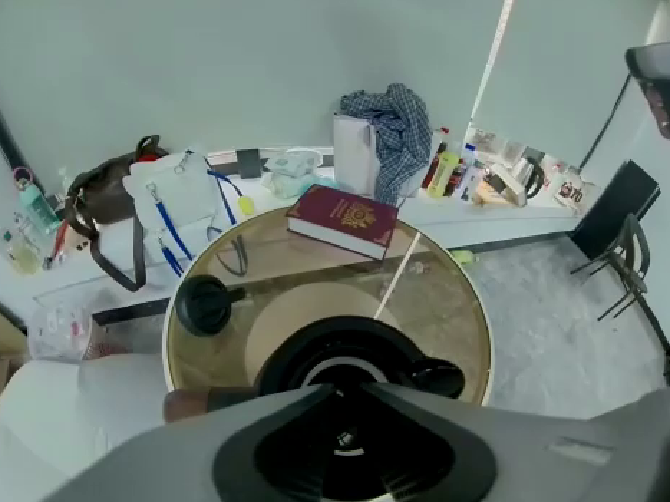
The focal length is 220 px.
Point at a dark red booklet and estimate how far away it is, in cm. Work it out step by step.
Pixel: (342, 220)
Edge pixels: (294, 204), (390, 235)
Size in the image = √((390 − 294)² + (235 − 204)²) = 101 px
Real size ≈ 22.2 cm
Depth = focal length × real size ÷ size in the image = 220 × 22.2 ÷ 101 = 48.4 cm
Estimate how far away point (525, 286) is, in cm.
113.3
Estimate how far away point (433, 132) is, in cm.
58.3
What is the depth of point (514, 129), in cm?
75.2
